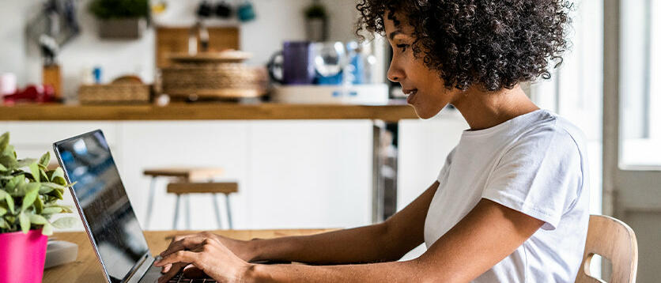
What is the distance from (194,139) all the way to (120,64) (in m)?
4.18

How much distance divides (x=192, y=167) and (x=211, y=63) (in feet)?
1.49

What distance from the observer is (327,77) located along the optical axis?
2.81 metres

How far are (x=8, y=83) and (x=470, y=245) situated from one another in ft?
12.9

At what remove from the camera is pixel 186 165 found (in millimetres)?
2904

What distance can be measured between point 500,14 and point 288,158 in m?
1.96

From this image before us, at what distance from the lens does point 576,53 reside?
9.98 feet

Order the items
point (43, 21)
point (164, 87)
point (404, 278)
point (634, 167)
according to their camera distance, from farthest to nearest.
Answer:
point (43, 21) > point (164, 87) > point (634, 167) > point (404, 278)

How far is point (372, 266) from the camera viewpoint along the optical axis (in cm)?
89

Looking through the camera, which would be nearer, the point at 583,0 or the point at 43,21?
the point at 583,0

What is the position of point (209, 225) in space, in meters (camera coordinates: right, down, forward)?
(-0.53, 0.37, 3.01)

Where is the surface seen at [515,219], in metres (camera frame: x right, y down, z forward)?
(0.24, 0.10, 0.87)

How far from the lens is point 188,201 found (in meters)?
2.93

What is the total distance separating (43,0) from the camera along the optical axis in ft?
21.9

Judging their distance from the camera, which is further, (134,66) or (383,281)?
(134,66)

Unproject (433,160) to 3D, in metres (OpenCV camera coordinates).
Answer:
(0.42, 0.07, 2.77)

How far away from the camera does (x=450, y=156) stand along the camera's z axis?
121 cm

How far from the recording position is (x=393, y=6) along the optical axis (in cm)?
101

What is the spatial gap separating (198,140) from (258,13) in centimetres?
420

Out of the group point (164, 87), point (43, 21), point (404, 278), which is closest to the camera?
point (404, 278)

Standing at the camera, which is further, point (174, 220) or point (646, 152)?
point (174, 220)

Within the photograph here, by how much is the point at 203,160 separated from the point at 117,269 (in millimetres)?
1986

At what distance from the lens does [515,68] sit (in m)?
0.98
